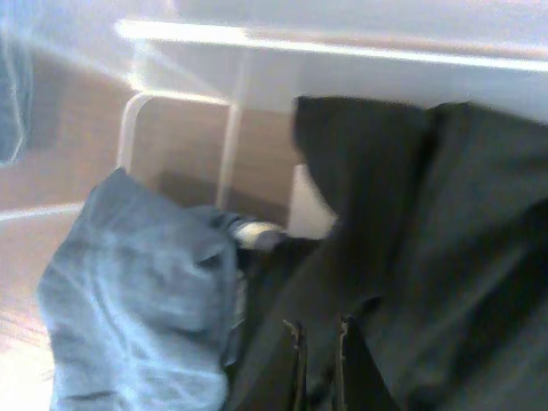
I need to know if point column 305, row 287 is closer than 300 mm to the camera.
Yes
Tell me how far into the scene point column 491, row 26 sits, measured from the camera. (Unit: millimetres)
161
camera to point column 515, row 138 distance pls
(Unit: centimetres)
13.2
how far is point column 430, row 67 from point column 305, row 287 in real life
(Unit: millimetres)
120
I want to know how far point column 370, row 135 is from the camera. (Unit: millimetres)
147
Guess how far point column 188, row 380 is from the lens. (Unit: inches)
6.0
